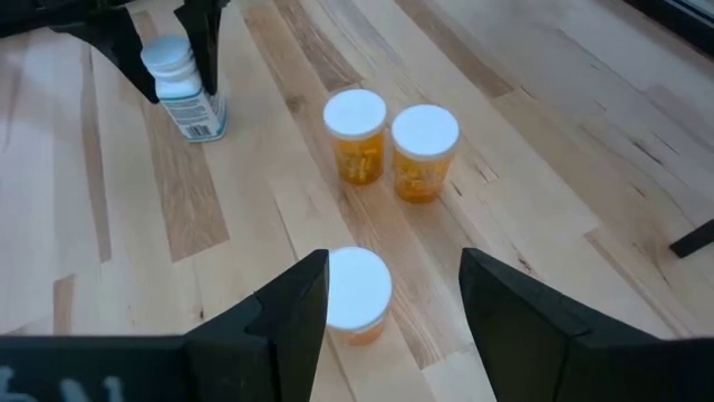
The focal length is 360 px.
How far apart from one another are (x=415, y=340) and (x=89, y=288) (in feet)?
0.804

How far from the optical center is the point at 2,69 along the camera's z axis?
420 millimetres

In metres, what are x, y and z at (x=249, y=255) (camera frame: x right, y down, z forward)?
(-0.087, 0.039, 0.279)

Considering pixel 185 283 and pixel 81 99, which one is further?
pixel 81 99

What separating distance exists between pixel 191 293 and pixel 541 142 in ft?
1.021

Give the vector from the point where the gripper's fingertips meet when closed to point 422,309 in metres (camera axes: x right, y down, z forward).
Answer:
(0.031, 0.054, 0.141)

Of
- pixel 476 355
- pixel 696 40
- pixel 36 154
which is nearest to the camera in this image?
pixel 476 355

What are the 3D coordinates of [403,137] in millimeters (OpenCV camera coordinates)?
(28, -44, 244)

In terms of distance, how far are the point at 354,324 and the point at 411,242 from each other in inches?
4.20

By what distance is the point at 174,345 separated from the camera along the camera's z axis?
1.41 inches

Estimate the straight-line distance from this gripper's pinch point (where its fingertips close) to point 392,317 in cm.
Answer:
15.1

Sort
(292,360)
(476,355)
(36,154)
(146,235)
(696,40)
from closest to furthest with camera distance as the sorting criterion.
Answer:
(292,360)
(476,355)
(146,235)
(36,154)
(696,40)

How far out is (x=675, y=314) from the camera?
0.780ft

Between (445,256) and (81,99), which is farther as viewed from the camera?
(81,99)

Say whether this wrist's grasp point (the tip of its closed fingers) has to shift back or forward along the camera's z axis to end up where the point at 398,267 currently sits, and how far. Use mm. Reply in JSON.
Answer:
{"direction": "forward", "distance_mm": 157}

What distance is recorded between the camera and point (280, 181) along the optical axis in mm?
313

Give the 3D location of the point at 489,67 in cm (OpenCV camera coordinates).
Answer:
(13.0, -14.0, 37.1)

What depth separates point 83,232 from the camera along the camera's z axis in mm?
298

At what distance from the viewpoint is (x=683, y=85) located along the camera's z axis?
34.1cm

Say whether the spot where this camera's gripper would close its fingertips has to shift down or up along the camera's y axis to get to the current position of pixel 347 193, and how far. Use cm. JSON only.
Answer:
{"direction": "up", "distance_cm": 2.7}

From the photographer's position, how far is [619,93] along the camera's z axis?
34.1cm

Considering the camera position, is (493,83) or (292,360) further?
(493,83)

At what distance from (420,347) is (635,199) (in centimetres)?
20.7

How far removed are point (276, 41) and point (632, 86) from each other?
370mm

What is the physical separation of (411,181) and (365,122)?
55 millimetres

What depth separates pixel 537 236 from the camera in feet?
0.894

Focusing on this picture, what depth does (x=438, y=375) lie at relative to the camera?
8.98 inches
